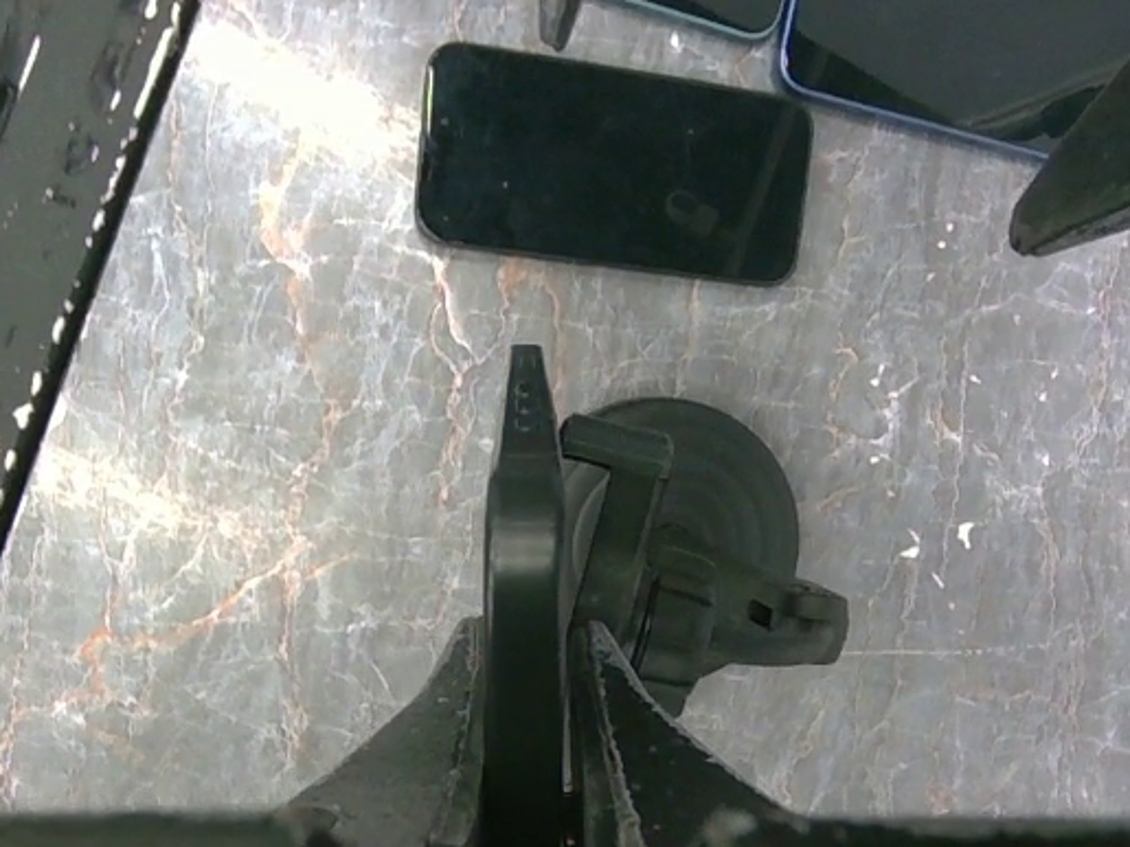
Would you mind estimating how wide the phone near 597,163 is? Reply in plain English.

The phone near 597,163 is approximately 6.9 centimetres in width.

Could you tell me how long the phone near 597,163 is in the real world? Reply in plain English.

At its longest, the phone near 597,163 measures roughly 14.4 centimetres.

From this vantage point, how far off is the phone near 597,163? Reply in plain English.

The phone near 597,163 lies at roughly 34.9 centimetres from the camera.

